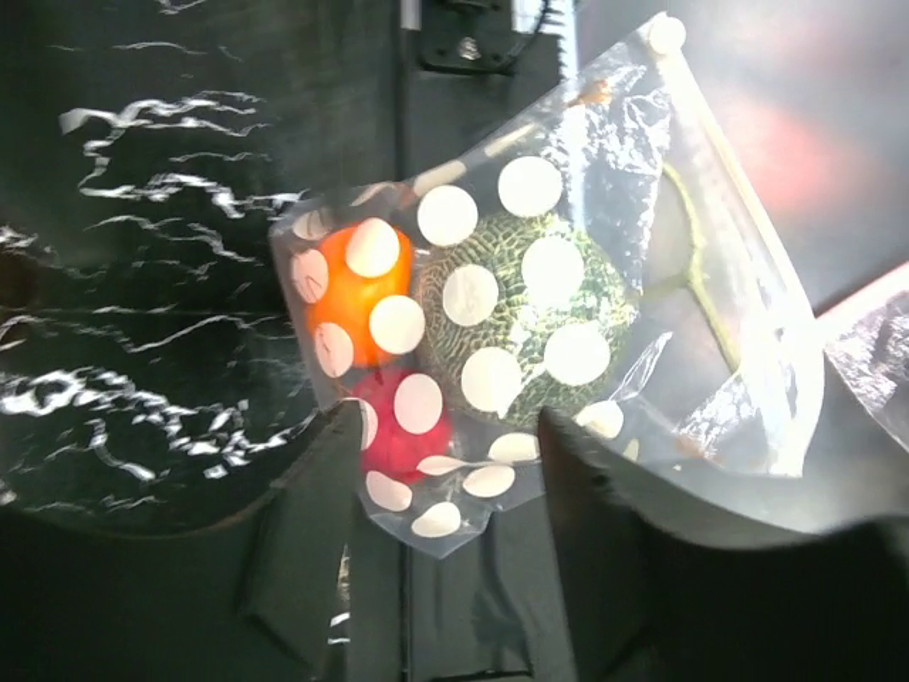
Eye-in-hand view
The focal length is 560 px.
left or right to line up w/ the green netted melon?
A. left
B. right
B
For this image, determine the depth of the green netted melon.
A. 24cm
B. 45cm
A
